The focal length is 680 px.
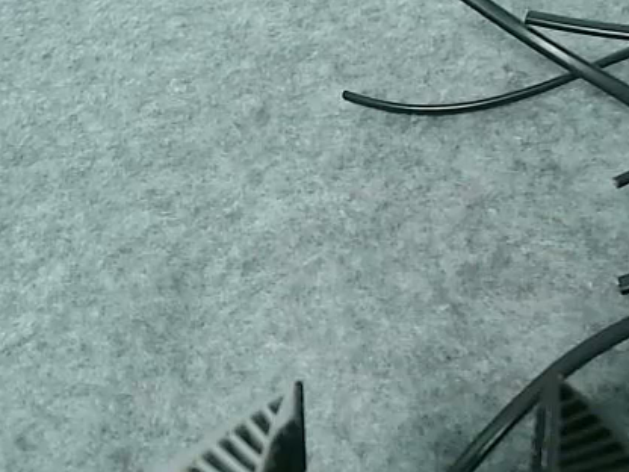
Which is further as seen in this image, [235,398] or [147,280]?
[147,280]

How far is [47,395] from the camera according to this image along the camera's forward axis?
0.23m

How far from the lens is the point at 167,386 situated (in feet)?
0.70

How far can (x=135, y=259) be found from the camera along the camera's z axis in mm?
250

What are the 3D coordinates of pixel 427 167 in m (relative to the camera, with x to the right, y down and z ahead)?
(0.039, -0.024, 0.237)

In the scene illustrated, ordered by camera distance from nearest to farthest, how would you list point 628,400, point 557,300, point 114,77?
point 628,400 → point 557,300 → point 114,77

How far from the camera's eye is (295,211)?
242 mm

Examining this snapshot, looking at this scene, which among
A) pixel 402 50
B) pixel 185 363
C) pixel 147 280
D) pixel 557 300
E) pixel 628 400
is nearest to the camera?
pixel 628 400

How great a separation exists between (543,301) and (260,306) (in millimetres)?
89

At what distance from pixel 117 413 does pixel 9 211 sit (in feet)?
0.37

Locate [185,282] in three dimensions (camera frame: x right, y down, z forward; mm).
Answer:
(-44, 16, 237)

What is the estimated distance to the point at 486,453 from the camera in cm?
17.3

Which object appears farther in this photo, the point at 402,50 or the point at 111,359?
the point at 402,50

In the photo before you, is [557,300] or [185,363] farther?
[185,363]

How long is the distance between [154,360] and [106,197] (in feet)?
0.26

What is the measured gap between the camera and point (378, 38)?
0.28m

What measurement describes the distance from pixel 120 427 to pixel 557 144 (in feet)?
0.55

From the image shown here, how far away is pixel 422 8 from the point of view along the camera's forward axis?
286mm

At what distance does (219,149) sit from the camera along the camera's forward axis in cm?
27.1

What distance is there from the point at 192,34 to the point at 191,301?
0.468 ft

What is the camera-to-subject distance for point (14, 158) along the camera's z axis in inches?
11.92

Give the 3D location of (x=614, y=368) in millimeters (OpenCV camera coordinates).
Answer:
(81, 36, 178)

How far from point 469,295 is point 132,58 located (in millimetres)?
199
